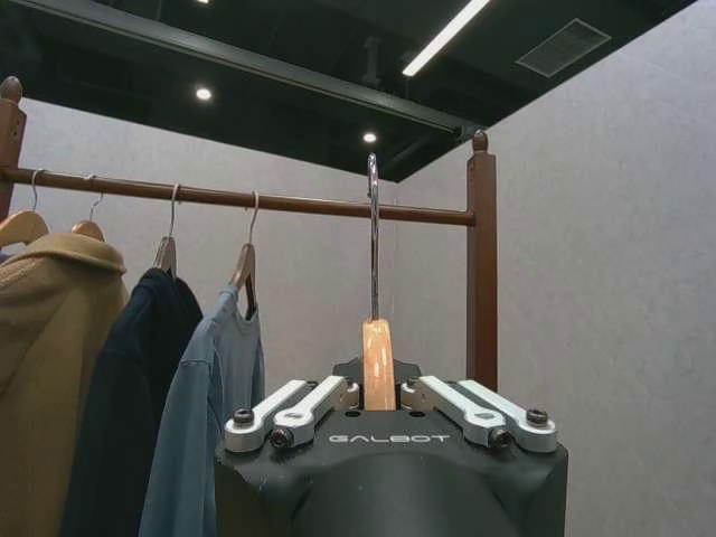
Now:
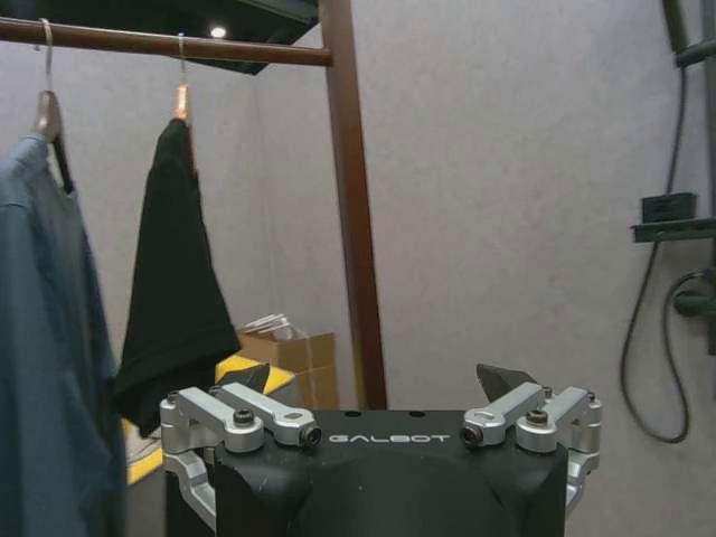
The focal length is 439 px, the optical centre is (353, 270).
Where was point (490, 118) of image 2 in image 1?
[636, 252]
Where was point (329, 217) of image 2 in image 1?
[452, 324]
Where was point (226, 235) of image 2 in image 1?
[350, 326]
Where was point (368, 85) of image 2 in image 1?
[505, 205]
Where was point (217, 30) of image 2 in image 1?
[368, 136]
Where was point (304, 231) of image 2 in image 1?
[426, 333]
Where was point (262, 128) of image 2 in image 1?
[397, 229]
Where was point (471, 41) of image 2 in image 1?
[618, 175]
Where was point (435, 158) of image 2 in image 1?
[571, 284]
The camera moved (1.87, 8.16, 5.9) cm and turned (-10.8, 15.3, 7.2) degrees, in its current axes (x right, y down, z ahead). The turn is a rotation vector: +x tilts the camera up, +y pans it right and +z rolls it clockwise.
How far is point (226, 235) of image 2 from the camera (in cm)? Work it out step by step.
Match in image 1: (350, 326)
Lens distortion: small
With the camera's turn undone = (350, 326) rotated by (10.8, -15.3, -7.2) degrees = (232, 251)
Disparity in y = 251 - 235 = 16 px
Pixels from centre = 251 - 270 = -19 px
Depth = (focal length × move down - pixels from centre × move ahead) / disparity = (439 × 8.16 - (-19) × 5.9) / 16 = (3582.24 - (-112.1)) / 16 = 3694.34 / 16 = 230.9 cm
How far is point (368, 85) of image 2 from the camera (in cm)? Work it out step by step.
Match in image 1: (505, 205)
Lens distortion: small
With the camera's turn undone = (505, 205) rotated by (10.8, -15.3, -7.2) degrees = (372, 111)
Disparity in y = 111 - 85 = 26 px
Pixels from centre = 111 - 270 = -159 px
Depth = (focal length × move down - pixels from centre × move ahead) / disparity = (439 × 8.16 - (-159) × 5.9) / 26 = (3582.24 - (-938.1)) / 26 = 4520.34 / 26 = 173.9 cm
